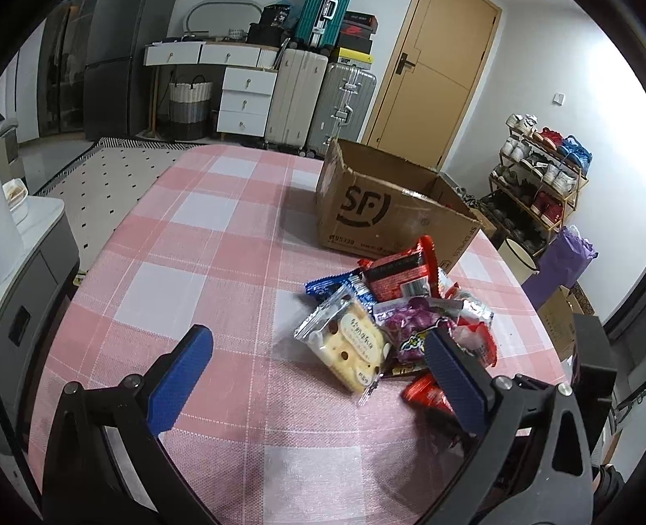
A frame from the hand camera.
Which is farther out, the spot at pixel [232, 89] or the open SF cardboard box at [378, 218]? Answer in a sentence.
=> The farther one is the spot at pixel [232, 89].
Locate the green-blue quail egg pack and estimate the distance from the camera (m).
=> I can't find the green-blue quail egg pack in this picture.
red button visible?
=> no
Camera distance of the spot at pixel [506, 91] (m)? Answer in a sentence.
=> It's roughly 1.813 meters from the lens.
How far off is the pink checked tablecloth at [210, 284] from whoever took this picture (m)? Tell me briefly.
=> 0.274 meters.
